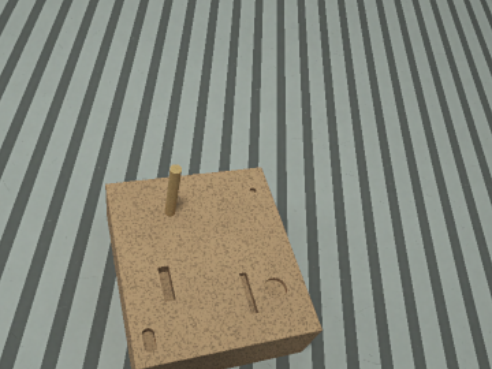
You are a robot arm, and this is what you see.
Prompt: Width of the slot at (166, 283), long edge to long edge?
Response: 0.8 centimeters.

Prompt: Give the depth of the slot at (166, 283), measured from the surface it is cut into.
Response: 0.9 centimeters.

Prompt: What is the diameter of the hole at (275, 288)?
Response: 1.8 centimeters.

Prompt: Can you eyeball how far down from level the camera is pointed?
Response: 51°.

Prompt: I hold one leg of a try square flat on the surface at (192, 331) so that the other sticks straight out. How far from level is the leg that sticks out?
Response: 90°.

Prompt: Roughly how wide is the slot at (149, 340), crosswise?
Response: 0.8 centimeters.

